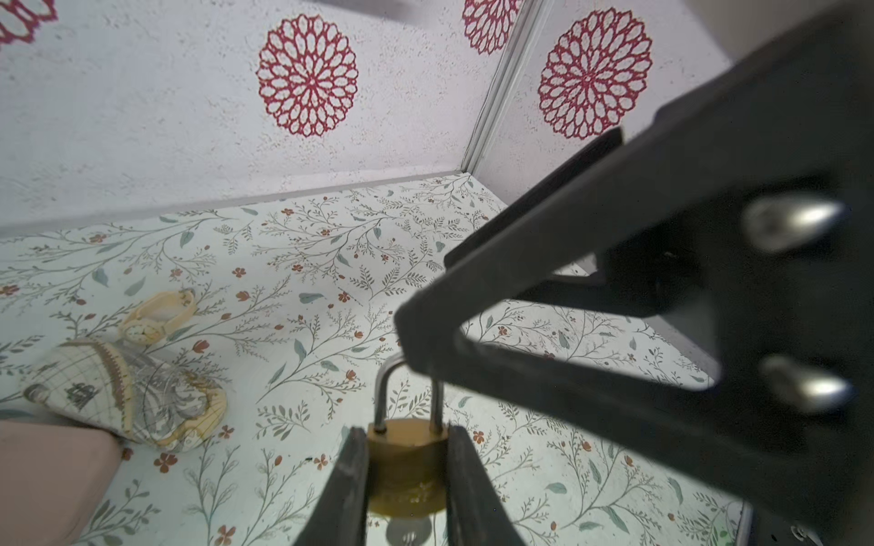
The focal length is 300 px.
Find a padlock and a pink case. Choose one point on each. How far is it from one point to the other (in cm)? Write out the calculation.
Padlock: at (405, 442), depth: about 8.3 cm
Pink case: at (59, 463), depth: about 22.2 cm
Offset in the image plane: about 27.0 cm
Depth offset = 22.2 - 8.3 = 13.9 cm
Straight-line distance = sqrt(offset in the image plane^2 + depth offset^2) = sqrt(27.0^2 + 13.9^2) = 30.4 cm
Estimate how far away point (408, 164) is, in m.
0.749
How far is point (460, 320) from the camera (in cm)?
6.5
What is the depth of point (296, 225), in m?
0.507
